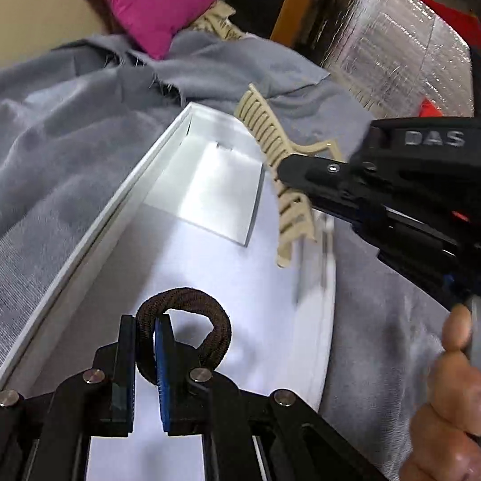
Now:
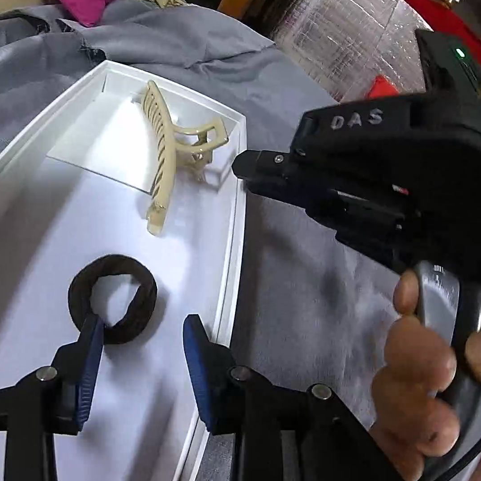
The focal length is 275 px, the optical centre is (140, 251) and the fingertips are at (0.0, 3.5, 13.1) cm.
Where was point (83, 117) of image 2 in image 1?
[173, 162]
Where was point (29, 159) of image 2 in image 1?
[129, 205]
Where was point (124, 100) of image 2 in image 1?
[207, 144]
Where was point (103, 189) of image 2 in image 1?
[198, 239]
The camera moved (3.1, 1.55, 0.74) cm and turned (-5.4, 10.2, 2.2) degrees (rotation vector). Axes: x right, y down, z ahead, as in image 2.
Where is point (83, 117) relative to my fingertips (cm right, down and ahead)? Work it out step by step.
Match in image 1: (173, 162)
Lens distortion: too large to triangulate
Estimated depth ≈ 20.2 cm
Right of the camera ≈ -4.7 cm
Down from the camera ≈ -11.0 cm
From the fingertips = (right, down, depth) − fingertips = (-4.7, -11.0, 20.2) − (0.0, 3.5, 13.1) = (-4.7, -14.5, 7.1) cm
If I closed now, would that point be between the fingertips? no
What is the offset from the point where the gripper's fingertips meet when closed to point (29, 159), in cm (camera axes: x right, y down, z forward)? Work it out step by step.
Match in image 1: (129, 205)
Lens distortion: too large to triangulate
Estimated depth ≈ 15.7 cm
Right of the camera ≈ -7.1 cm
Down from the camera ≈ -5.8 cm
From the fingertips = (right, down, depth) − fingertips = (-7.1, -5.8, 15.7) − (0.0, 3.5, 13.1) = (-7.1, -9.3, 2.6) cm
If I closed now, would that point be between the fingertips? no
